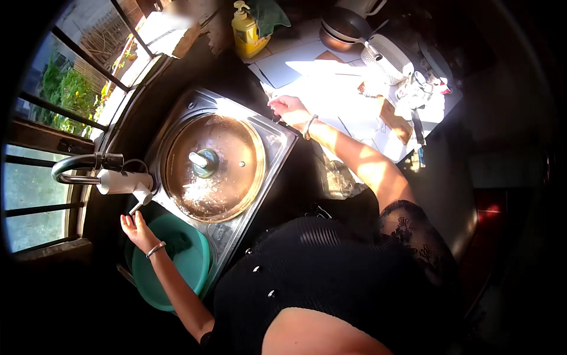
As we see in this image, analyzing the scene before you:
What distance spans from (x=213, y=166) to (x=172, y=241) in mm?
392

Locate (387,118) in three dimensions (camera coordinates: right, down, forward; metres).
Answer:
(0.396, -0.255, 0.572)

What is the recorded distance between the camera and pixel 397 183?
0.285 metres

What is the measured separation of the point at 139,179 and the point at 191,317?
36.3cm

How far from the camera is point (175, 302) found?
0.879ft

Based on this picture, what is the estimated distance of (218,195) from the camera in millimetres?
460

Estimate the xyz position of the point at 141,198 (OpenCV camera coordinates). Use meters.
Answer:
(-0.366, 0.032, 0.362)

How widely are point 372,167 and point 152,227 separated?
2.528 feet

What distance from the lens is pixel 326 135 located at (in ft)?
1.115

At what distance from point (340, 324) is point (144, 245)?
0.376m

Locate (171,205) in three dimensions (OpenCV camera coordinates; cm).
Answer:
(-33.9, 6.0, 47.5)

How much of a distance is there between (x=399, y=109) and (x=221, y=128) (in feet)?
2.286

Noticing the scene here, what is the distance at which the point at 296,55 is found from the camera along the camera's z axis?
0.556 meters

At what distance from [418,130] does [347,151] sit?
23.25 inches

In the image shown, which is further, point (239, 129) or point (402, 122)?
point (402, 122)

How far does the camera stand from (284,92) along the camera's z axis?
552 mm

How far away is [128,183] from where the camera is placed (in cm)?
34.3

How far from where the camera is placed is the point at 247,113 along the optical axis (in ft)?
1.666

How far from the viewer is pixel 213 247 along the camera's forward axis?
0.490m
